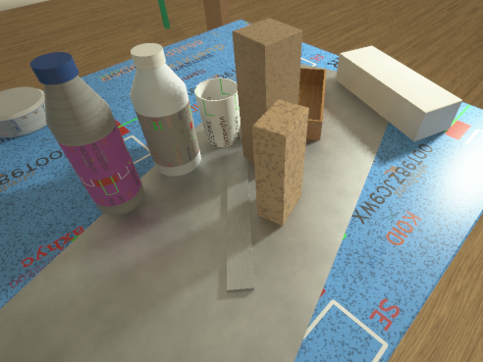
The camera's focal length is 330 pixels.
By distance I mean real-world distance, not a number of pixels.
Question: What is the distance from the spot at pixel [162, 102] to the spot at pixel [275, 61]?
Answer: 5 inches

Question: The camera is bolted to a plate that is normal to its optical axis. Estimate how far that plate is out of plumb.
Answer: 45 deg

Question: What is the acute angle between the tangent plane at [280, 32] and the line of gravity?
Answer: 89 deg

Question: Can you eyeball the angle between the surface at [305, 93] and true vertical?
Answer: 90 deg

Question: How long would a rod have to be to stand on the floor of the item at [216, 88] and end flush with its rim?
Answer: 3 inches

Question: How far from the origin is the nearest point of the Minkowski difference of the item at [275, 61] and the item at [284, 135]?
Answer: 1 inch

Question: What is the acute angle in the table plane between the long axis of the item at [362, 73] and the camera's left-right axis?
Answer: 68 deg

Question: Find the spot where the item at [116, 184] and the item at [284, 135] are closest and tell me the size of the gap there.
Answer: 5 inches

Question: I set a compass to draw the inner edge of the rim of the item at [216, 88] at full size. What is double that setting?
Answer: 2 inches

